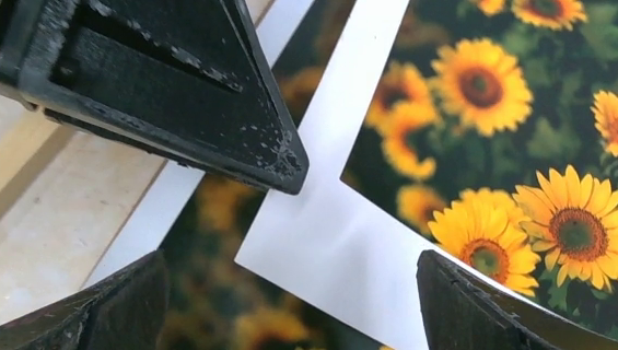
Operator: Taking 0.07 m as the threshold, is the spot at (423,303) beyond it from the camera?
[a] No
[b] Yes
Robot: b
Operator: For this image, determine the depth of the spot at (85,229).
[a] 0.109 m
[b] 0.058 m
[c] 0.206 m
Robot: c
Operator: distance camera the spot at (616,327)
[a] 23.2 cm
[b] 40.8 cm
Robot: a
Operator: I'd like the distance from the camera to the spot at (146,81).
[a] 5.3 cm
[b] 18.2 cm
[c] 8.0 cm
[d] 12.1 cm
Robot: d
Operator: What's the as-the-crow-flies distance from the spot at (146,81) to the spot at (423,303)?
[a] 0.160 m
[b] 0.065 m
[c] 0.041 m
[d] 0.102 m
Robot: d
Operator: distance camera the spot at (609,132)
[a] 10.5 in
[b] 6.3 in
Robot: a
